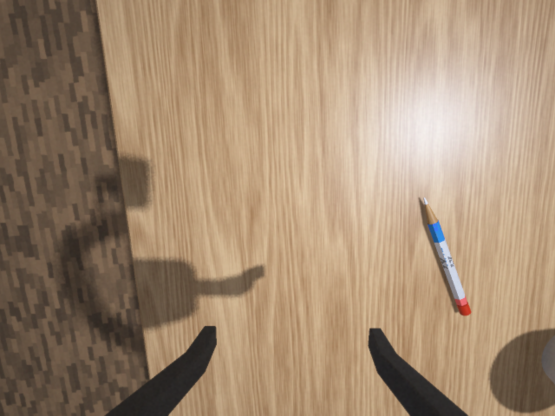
**Question:** Estimate the straight-line distance from the gripper tips to the pencil at <447, 261>.
[A] 16 centimeters
[B] 9 centimeters
[C] 30 centimeters
**Answer:** [A] 16 centimeters

**Question:** With depth held fixed, what translation aligns the gripper with the spot at pixel <544, 192>?
[A] 20 centimeters to the left and 4 centimeters up
[B] 20 centimeters to the left and 4 centimeters down
[C] 20 centimeters to the right and 4 centimeters down
[D] 20 centimeters to the right and 4 centimeters up
**Answer:** [D] 20 centimeters to the right and 4 centimeters up

**Question:** lateral delta fingertips to the spot at pixel <225, 19>
[A] 5 centimeters to the left
[B] 5 centimeters to the right
**Answer:** [A] 5 centimeters to the left

**Question:** How much more forward travel do the fingers need to be level with the spot at pixel <225, 19>?
[A] 6 centimeters
[B] 12 centimeters
[C] 3 centimeters
[D] 2 centimeters
**Answer:** [B] 12 centimeters

**Question:** Along the approach direction, how far must the gripper still advance to reach the spot at pixel <544, 192>?
[A] 26 centimeters
[B] 18 centimeters
[C] 12 centimeters
**Answer:** [C] 12 centimeters

